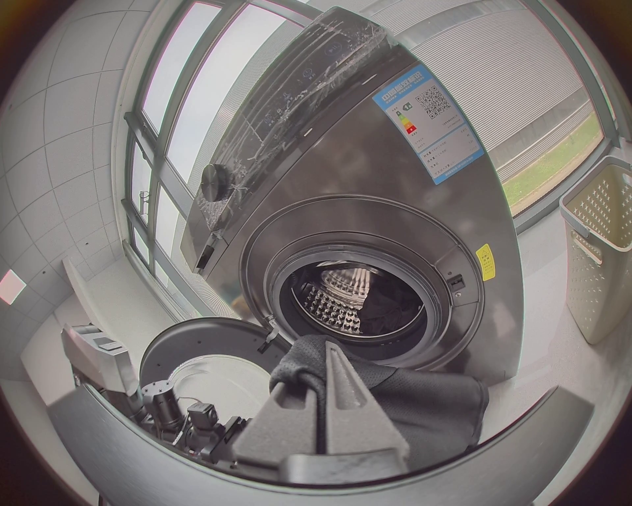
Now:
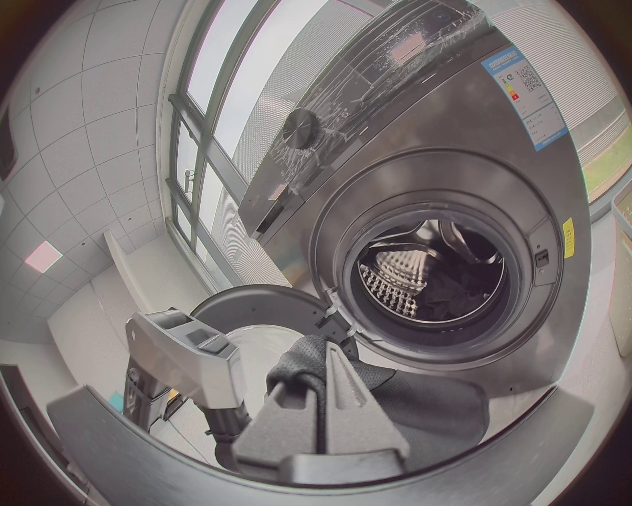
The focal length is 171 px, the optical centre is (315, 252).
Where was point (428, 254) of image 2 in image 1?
[368, 270]
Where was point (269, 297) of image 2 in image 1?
[212, 329]
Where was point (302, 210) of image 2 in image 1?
[229, 251]
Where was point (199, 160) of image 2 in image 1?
[153, 182]
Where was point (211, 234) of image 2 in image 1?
[169, 257]
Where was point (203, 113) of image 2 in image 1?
[157, 133]
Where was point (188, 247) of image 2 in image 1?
[147, 271]
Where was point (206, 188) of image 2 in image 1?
[161, 211]
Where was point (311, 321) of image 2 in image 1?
[254, 347]
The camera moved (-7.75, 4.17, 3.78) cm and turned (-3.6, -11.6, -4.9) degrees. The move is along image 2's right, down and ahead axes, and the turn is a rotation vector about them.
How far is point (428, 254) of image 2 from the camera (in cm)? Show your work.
Match in image 1: (368, 270)
Lens distortion: too large to triangulate
Depth ≈ 48.0 cm
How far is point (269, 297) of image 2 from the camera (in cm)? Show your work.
Match in image 1: (212, 329)
Lens distortion: too large to triangulate
Depth ≈ 34.2 cm
